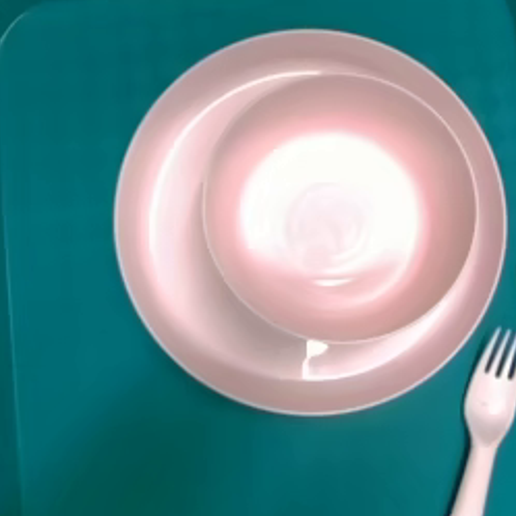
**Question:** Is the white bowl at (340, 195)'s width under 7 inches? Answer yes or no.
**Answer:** yes

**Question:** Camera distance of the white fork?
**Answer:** 13.0 inches

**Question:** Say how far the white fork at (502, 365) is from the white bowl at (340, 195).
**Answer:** 4.5 inches

